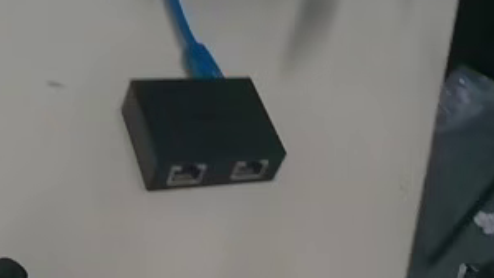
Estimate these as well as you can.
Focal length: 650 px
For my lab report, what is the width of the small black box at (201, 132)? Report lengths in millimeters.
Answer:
56 millimeters
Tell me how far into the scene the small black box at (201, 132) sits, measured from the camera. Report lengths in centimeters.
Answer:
24.6 centimeters
